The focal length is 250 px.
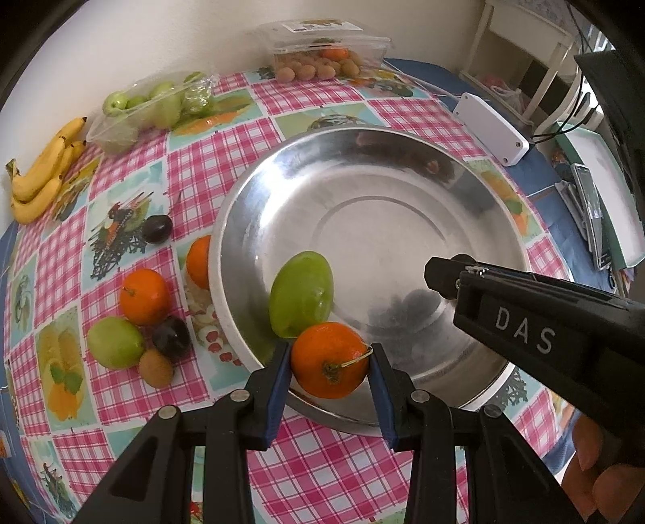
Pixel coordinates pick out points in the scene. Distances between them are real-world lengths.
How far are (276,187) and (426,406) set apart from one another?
175mm

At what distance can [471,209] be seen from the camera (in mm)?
191

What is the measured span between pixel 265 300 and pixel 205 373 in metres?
0.07

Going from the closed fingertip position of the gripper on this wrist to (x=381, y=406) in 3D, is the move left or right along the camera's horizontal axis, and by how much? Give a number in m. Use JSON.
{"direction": "right", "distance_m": 0.020}

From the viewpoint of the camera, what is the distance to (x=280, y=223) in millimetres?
183

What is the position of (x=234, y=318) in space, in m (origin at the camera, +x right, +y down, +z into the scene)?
(-0.051, 0.019, 0.129)

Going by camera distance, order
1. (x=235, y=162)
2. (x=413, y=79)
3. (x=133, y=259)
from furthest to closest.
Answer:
(x=413, y=79) > (x=235, y=162) > (x=133, y=259)

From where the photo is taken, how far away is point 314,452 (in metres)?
0.13

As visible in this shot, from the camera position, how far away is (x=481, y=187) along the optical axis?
0.586 ft

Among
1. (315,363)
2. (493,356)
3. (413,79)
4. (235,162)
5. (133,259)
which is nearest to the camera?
(315,363)

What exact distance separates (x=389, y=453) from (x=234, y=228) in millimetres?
183

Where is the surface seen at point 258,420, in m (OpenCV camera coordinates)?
(-0.021, 0.043, 0.067)

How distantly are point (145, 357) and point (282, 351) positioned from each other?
0.343 ft

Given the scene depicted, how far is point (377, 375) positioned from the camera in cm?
9.1

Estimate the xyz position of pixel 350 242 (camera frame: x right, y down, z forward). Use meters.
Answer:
(0.018, -0.031, 0.184)

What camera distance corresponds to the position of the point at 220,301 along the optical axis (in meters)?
0.13

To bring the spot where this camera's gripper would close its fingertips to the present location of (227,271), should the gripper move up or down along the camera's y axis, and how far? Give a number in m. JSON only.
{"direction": "up", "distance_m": 0.042}

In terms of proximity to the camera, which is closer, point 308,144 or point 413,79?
point 308,144

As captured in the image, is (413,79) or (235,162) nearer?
(235,162)

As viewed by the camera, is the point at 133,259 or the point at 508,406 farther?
the point at 133,259

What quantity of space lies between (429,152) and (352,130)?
0.240ft

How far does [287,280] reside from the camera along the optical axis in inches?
5.50

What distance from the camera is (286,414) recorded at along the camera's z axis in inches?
5.58

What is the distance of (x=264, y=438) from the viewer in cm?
6.2

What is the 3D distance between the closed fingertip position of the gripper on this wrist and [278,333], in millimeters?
29

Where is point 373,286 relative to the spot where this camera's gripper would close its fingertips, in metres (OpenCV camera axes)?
(0.034, -0.033, 0.043)

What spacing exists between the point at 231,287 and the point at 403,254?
0.416 feet
